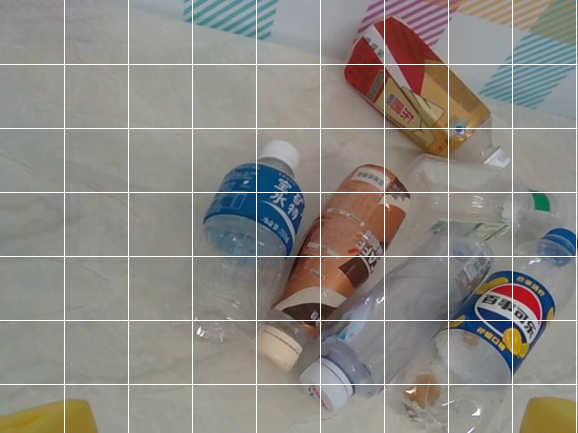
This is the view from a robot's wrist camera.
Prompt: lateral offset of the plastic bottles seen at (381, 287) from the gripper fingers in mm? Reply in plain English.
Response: Lining my fingers up with the plastic bottles seen at (381, 287) takes a sideways move of 54 millimeters to the right.

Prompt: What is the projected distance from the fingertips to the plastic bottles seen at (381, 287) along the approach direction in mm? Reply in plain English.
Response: The approach-axis offset between the TCP and the plastic bottles seen at (381, 287) is 196 millimeters.

